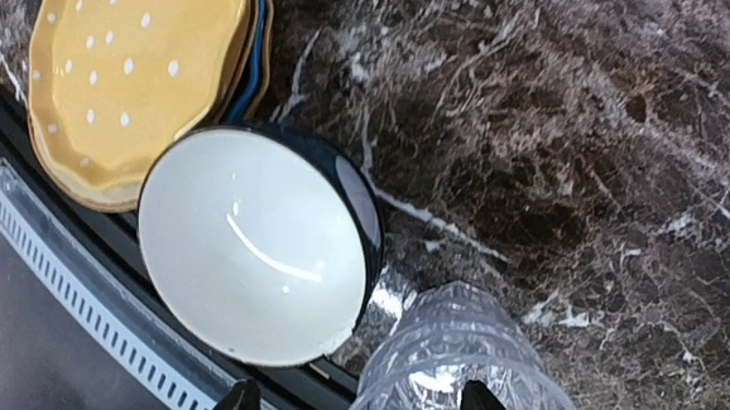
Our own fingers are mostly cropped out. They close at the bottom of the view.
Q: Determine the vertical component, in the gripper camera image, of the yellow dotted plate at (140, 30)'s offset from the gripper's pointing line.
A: Jog 7.3 centimeters up.
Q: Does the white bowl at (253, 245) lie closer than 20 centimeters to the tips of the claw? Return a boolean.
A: true
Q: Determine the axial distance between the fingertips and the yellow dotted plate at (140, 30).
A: Still 18.0 centimeters.
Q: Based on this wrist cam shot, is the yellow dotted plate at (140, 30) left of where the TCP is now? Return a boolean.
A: true
